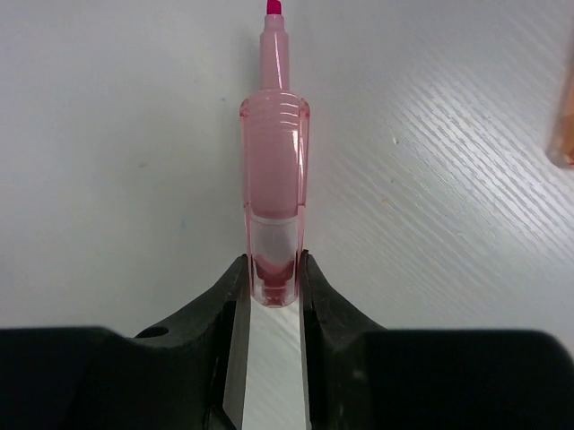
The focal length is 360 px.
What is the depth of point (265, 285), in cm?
14.1
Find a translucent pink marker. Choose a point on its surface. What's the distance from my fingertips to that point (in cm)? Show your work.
Where the fingertips would meet: pixel (276, 263), depth: about 14.9 cm
Translucent pink marker: pixel (273, 114), depth: about 12.6 cm
Forward = object depth - fingertip depth = 12.6 - 14.9 = -2.3 cm
Right of the fingertips: about 0.0 cm
Down from the fingertips: about -5.6 cm
Total distance = sqrt(forward^2 + right^2 + down^2) = sqrt((-2.3)^2 + 0.0^2 + (-5.6)^2) = 6.1 cm
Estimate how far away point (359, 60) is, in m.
0.151
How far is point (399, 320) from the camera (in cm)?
16.9
